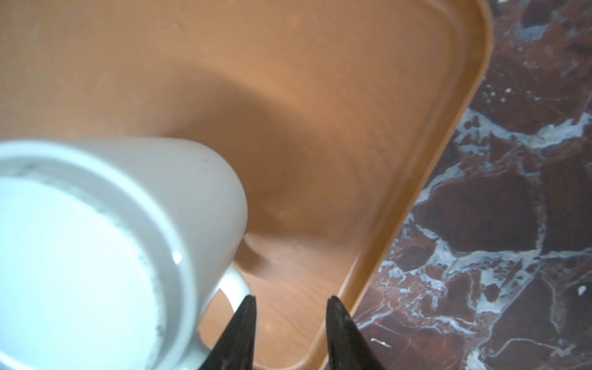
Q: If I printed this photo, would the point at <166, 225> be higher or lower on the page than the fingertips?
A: Higher.
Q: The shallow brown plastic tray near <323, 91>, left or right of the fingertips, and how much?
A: 2.3 centimetres right.
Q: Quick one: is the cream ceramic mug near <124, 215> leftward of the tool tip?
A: Yes.
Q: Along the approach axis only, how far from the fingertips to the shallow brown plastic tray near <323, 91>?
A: 7.3 centimetres.
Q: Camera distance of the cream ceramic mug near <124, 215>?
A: 5.7 centimetres.
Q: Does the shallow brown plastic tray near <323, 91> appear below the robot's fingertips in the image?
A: No.
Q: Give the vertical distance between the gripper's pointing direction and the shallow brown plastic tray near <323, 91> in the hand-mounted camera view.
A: 7.9 centimetres up.
